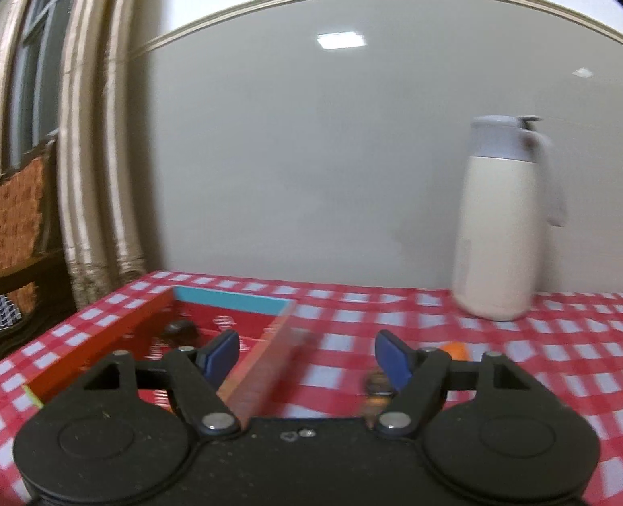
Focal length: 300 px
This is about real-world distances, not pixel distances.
[INFO] distance point x=184, y=268 to point x=559, y=341: 71.4 centimeters
[INFO] further back: point x=559, y=341 or point x=140, y=267: Point x=140, y=267
[INFO] point x=184, y=268 vs point x=375, y=21 closest: Point x=375, y=21
[INFO] point x=302, y=149 vs point x=301, y=472 depth delta: 45.5 centimeters
[INFO] viewer distance to point x=539, y=163: 27.8 centimeters
[INFO] estimated 3D distance, point x=140, y=267 to point x=301, y=472: 68.9 centimeters
[INFO] spatial distance point x=302, y=149 to point x=375, y=21: 27.3 centimeters
